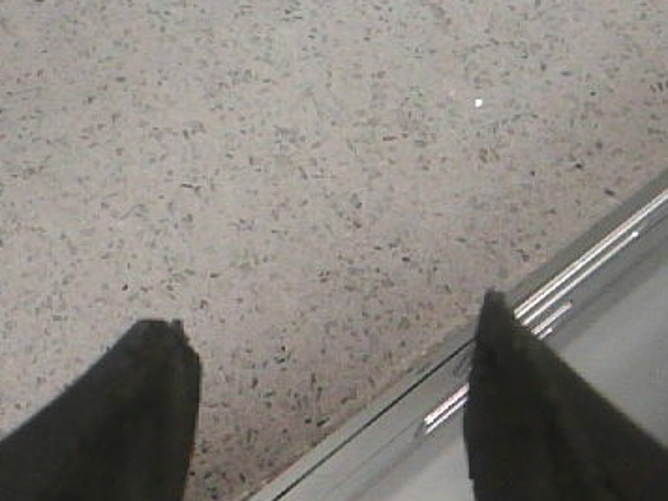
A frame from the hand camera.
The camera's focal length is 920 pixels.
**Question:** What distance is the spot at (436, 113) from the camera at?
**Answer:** 28.0 cm, roughly.

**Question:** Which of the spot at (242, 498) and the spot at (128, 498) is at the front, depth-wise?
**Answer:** The spot at (128, 498) is closer.

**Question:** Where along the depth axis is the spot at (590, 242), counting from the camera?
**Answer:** Depth: 27.0 cm.

